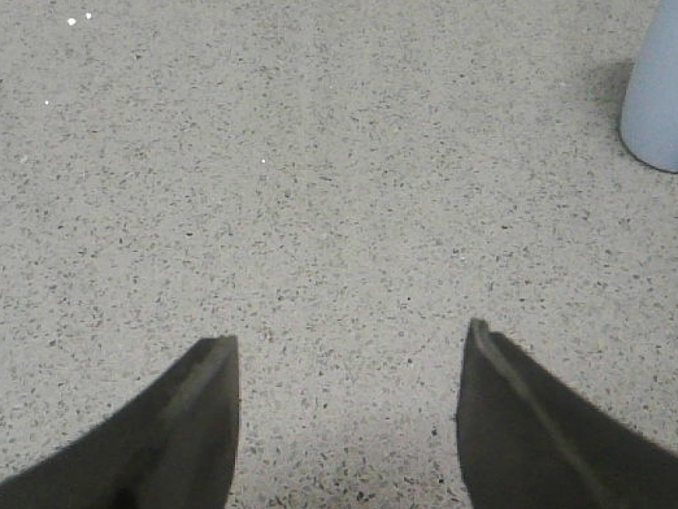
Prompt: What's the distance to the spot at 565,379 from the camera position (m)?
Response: 0.290 meters

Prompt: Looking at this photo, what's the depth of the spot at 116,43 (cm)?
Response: 40.7 centimeters

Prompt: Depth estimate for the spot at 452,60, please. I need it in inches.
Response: 16.0 inches

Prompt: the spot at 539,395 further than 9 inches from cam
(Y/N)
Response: N

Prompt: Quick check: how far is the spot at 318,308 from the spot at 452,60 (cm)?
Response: 20.0 centimeters

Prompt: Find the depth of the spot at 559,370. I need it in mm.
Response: 292 millimeters

